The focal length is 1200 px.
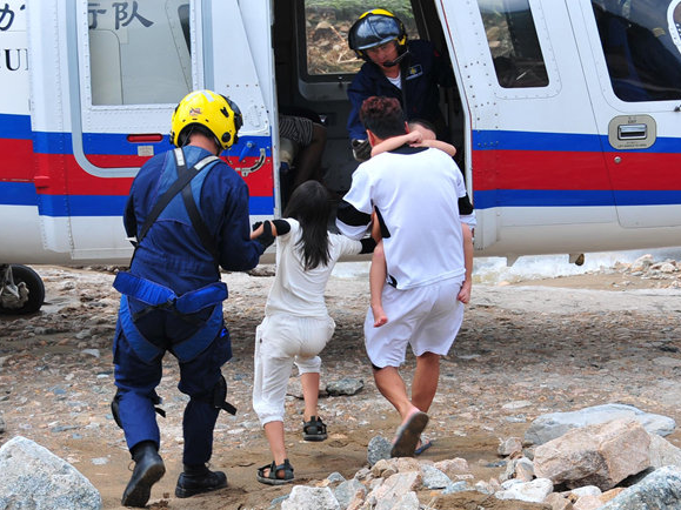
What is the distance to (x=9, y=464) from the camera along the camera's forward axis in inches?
162

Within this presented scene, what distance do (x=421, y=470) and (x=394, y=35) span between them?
2.82m

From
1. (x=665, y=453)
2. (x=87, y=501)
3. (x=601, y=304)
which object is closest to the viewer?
(x=87, y=501)

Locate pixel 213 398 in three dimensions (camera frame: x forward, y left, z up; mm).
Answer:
(5494, 575, -653)

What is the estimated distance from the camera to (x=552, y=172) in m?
7.22

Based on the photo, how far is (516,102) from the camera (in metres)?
7.16

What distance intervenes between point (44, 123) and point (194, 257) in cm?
245

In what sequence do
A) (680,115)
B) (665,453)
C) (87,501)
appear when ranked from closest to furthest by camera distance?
(87,501), (665,453), (680,115)

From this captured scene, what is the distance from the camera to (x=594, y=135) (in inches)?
282

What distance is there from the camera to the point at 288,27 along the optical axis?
8493 mm

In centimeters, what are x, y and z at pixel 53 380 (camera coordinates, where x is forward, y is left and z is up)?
(768, 181, -79)

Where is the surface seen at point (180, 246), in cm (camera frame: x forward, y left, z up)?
(521, 69, 4)

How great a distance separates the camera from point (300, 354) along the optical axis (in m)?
5.63

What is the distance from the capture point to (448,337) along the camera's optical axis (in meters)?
5.83

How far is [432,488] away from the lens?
511 cm

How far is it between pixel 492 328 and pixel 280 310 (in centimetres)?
370

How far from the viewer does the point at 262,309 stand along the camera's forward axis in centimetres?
979

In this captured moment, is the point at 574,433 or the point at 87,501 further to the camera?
the point at 574,433

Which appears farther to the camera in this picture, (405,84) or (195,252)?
(405,84)

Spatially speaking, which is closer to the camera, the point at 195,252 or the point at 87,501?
the point at 87,501

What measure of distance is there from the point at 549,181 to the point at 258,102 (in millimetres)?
1819

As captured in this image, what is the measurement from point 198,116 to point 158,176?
32cm

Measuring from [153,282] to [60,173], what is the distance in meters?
2.35
